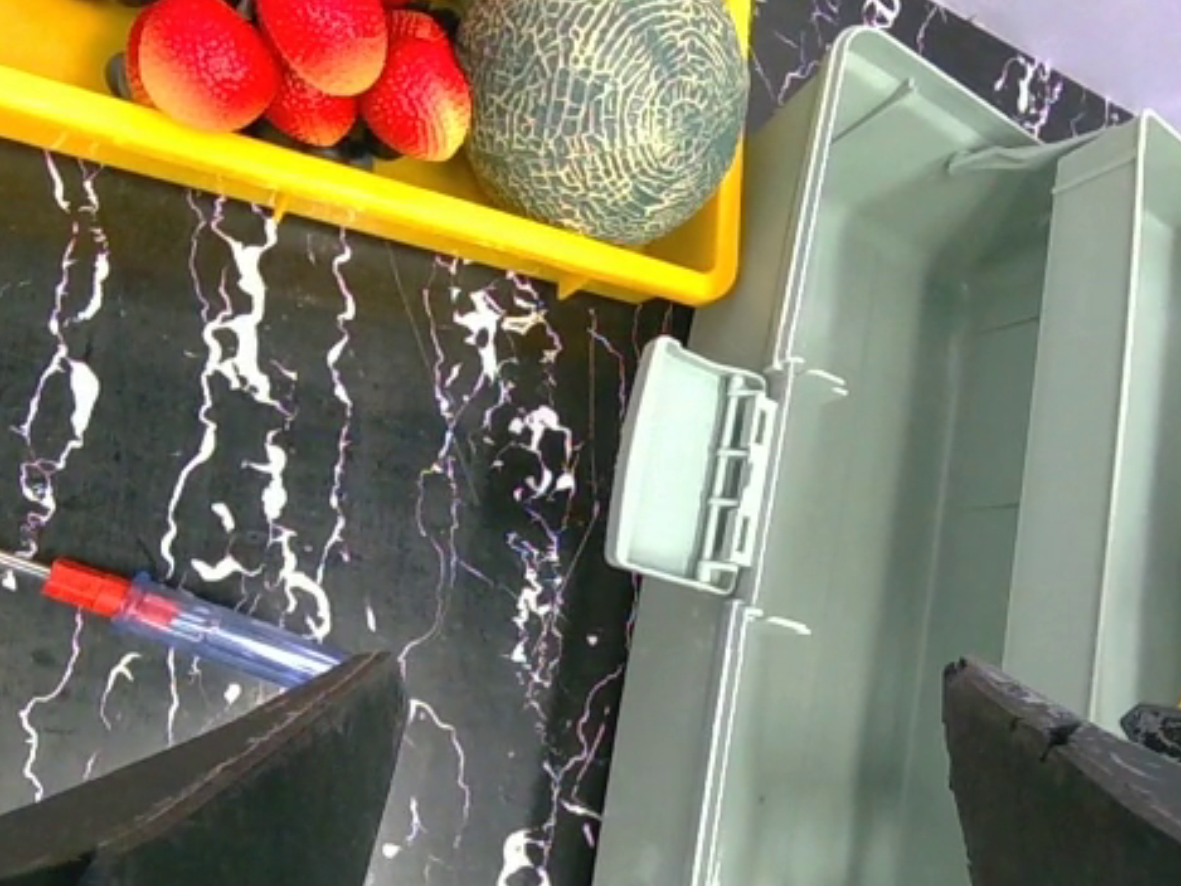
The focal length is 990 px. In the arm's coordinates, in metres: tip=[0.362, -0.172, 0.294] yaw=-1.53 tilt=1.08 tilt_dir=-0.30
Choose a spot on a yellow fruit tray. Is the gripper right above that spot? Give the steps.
Yellow fruit tray: pixel (371, 190)
Spot straight below the gripper: (290, 664)
Error right in the picture ≈ 0.005 m
Error up in the picture ≈ 0.171 m
Picture right, in the arm's axes = (cos(yaw), sin(yaw)) = (cos(-1.53), sin(-1.53)) = (0.041, -0.999)
Picture up, in the arm's axes = (-sin(yaw), cos(yaw)) = (0.999, 0.041)
Move = error right × picture right + error up × picture up = 0.005 × (0.041, -0.999) + 0.171 × (0.999, 0.041) = (0.171, 0.002) m
Goal = tip + move = (0.362, -0.172) + (0.171, 0.002) = (0.533, -0.170) m
Distance to move = √(0.171² + 0.002²) = 0.171 m
Lined up (within 0.02 m)? 0.171 ≥ 0.02, so no
